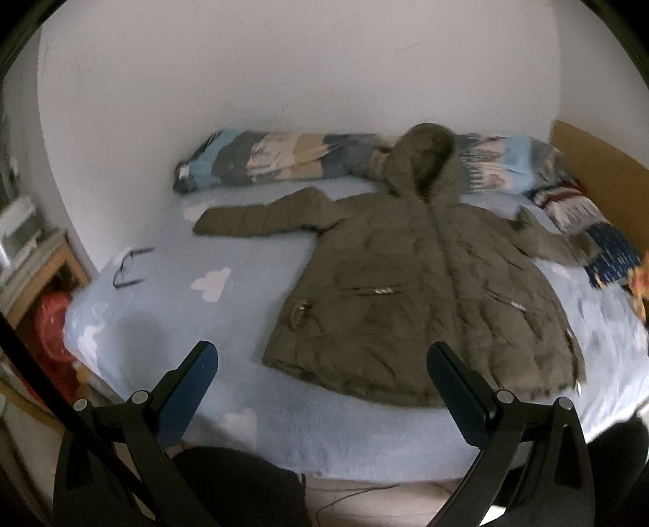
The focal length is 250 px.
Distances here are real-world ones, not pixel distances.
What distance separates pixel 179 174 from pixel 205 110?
0.397 m

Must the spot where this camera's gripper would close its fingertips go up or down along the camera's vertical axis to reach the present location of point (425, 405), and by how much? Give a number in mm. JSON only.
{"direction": "down", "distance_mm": 120}

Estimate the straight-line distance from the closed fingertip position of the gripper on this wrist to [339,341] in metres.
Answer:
0.197

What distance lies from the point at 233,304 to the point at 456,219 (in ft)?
1.701

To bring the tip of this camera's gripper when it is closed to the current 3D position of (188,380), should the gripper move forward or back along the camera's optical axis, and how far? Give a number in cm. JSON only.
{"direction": "back", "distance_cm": 5.3}

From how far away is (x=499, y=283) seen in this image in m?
0.314

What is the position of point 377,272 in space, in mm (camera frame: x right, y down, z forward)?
(90, 1, 400)

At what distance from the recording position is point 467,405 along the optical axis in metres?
0.065

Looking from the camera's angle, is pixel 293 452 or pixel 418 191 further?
pixel 418 191

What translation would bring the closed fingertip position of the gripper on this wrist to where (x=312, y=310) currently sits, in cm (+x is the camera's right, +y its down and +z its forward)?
(-1.4, 2.1, 22.8)

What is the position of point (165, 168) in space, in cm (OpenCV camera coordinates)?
(-64.4, -42.8, 82.3)

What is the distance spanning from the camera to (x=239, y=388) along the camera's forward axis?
1.015ft

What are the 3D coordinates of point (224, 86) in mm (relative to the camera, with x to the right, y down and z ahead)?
(-545, -1035, 1036)

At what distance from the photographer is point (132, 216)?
2.294ft

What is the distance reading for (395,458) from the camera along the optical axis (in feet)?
0.762

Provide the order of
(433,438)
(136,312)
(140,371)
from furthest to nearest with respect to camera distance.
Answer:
(136,312), (140,371), (433,438)

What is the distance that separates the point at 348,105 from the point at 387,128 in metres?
0.242

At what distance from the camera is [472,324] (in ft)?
0.965

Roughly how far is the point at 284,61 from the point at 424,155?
36.98 inches

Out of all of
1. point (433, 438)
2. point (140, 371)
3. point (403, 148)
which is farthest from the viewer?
point (403, 148)

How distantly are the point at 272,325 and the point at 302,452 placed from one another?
0.204 metres

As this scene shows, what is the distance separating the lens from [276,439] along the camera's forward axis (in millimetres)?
257

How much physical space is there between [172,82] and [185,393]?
119.1 cm

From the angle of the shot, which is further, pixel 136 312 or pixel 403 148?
pixel 403 148

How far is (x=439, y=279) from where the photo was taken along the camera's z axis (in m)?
0.365

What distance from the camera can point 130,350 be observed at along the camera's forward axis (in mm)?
340
